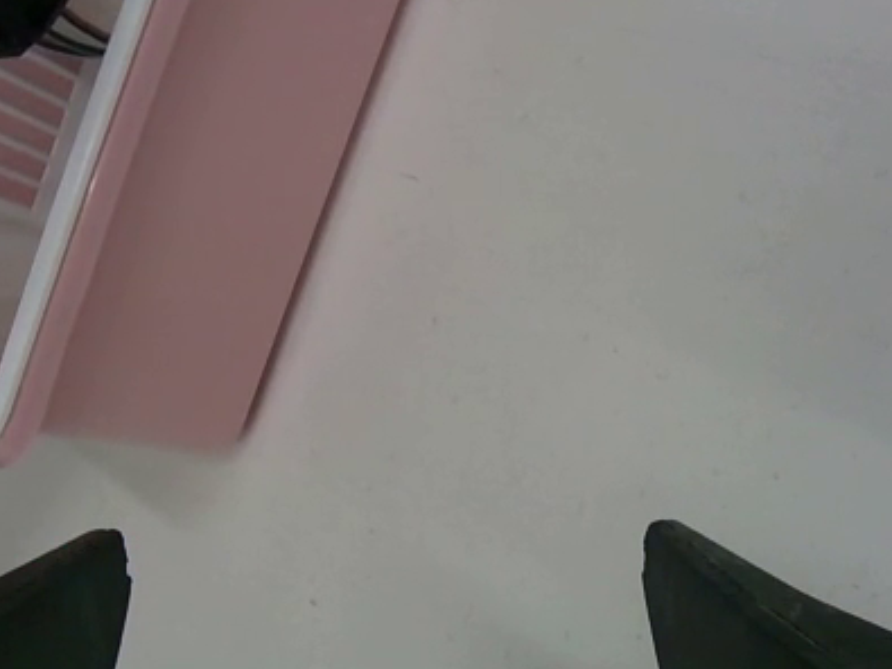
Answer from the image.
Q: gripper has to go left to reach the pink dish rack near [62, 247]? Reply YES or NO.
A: YES
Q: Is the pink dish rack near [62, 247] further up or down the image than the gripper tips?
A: up
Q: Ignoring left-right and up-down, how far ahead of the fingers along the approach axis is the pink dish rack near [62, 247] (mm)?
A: 201 mm
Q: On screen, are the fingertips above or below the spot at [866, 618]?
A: above
